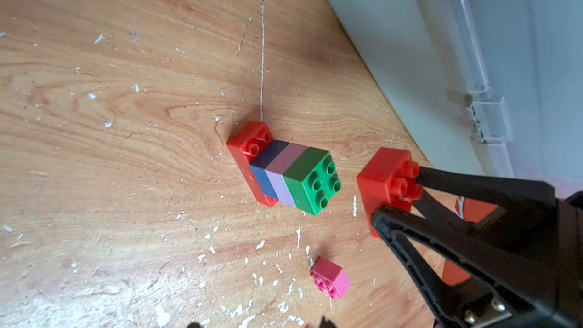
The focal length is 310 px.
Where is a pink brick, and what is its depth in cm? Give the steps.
Position in the image: (330, 279)
Edges: (312, 268), (347, 289)
Span in the image = √((347 − 312)² + (289 − 268)²) = 41 px
True span ≈ 4.4 cm
Depth = focal length × true span ÷ span in the image = 310 × 4.4 ÷ 41 = 33.3 cm
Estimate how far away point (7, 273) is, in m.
0.17
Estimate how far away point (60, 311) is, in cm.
19.0
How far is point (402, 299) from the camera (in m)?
0.53
